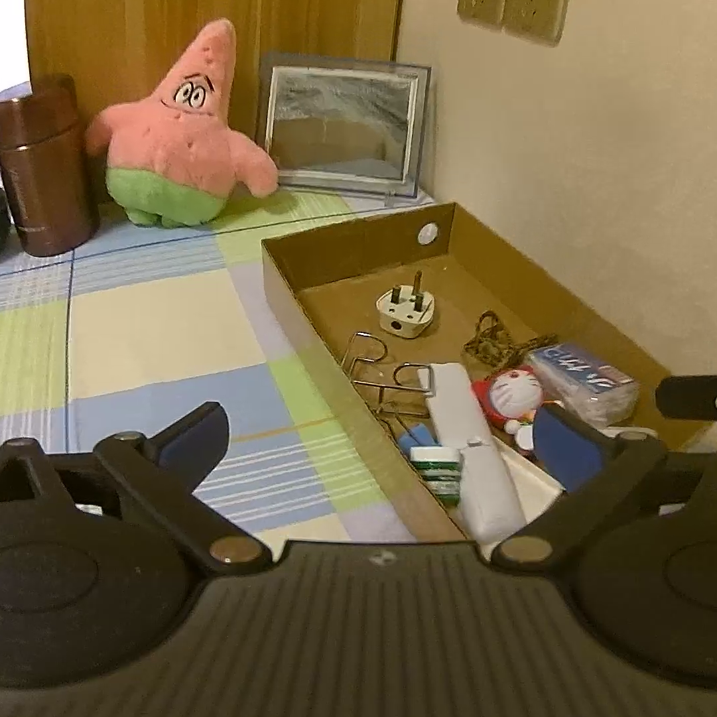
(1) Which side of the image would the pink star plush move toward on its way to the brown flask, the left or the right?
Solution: left
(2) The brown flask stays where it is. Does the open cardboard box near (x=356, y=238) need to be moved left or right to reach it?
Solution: left
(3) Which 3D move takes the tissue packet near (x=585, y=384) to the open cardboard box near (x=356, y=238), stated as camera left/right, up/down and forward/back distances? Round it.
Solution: left 17 centimetres, up 12 centimetres, forward 14 centimetres
